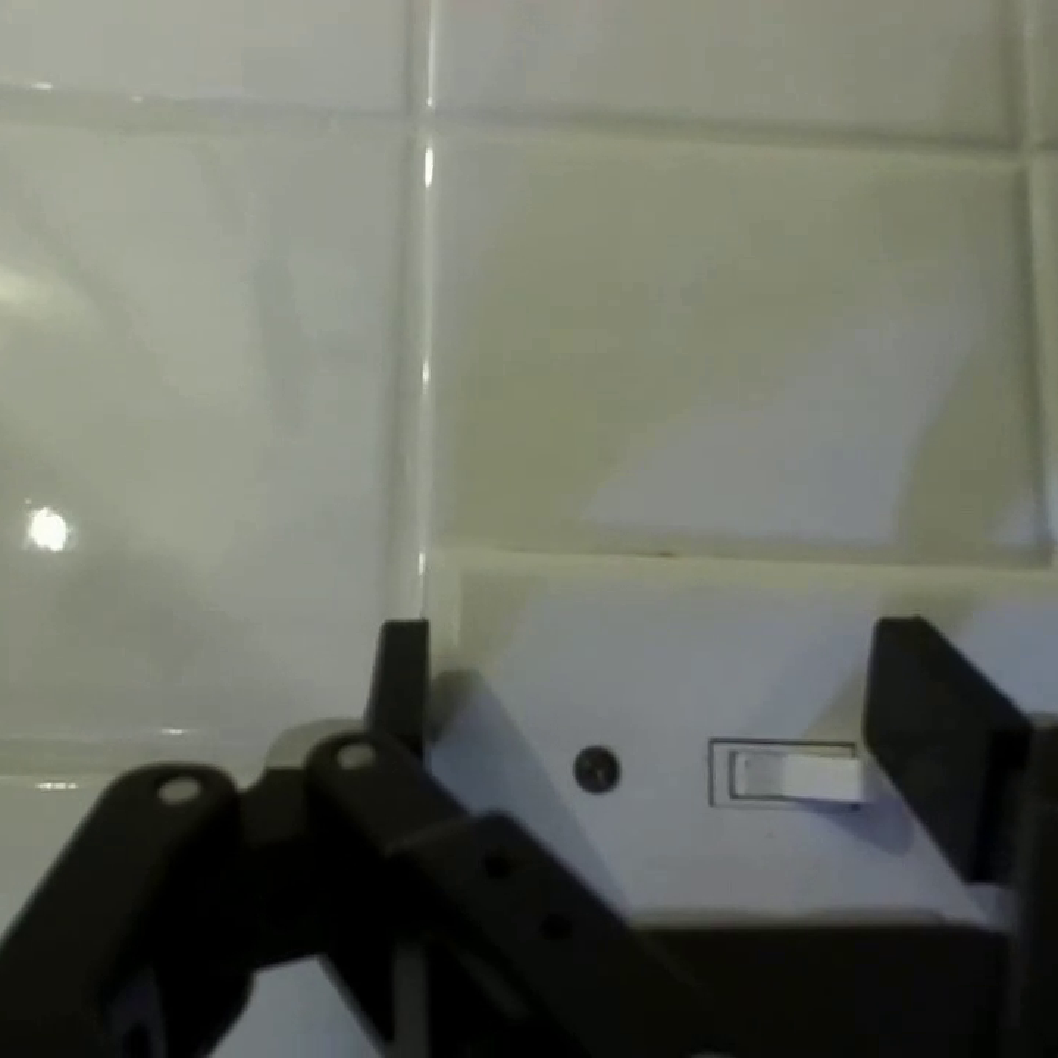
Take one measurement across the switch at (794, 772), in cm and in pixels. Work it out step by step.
Physical span ≈ 2.4 cm
Edge pixels: (710, 772), (864, 772)
Span in the image = 864 - 710 = 154 px
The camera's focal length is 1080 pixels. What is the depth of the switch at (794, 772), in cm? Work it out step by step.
Depth = focal length * physical span / span in the image = 1080 * 2.4 / 154 = 16.8 cm
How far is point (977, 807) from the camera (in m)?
0.133
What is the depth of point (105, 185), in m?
0.187
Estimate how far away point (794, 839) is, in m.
0.169
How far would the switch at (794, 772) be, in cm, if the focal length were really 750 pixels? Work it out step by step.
Depth = focal length * physical span / span in the image = 750 * 2.4 / 154 = 11.7 cm
